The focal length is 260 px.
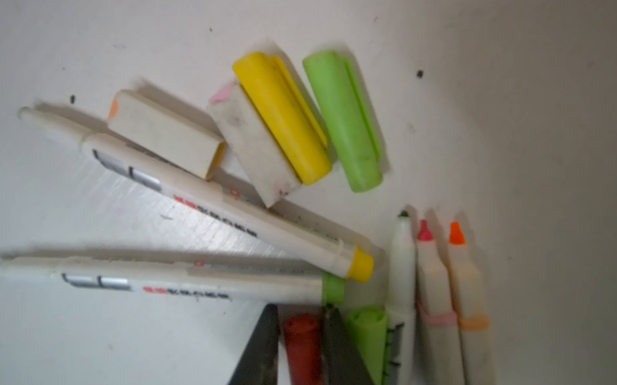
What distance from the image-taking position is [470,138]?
0.089 m

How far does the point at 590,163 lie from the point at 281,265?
0.109 metres

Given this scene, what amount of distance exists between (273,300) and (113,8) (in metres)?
0.109

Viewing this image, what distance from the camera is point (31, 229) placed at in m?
0.098

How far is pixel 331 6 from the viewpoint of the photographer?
81 mm

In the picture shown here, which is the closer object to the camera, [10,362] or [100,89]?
[100,89]

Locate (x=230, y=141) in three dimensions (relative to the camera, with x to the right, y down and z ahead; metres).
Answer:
(-0.025, -0.016, 0.084)

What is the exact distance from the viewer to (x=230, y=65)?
0.085 meters

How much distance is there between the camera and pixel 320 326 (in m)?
0.093

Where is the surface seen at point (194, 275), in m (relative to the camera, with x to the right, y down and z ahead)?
(-0.042, 0.028, 0.098)

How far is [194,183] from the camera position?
3.41 inches

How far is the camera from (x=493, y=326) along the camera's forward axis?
102 mm

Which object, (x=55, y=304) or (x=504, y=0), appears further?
(x=55, y=304)

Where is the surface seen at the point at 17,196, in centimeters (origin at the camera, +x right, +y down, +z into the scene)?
(-10.9, 0.1, 9.5)

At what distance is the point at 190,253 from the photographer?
0.099m

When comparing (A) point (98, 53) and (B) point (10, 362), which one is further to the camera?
(B) point (10, 362)

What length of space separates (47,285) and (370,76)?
14.2 cm

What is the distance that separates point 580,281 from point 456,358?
2.05 inches

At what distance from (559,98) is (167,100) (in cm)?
13.0

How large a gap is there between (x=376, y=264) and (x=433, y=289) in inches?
0.75

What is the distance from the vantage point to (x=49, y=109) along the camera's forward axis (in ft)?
0.290
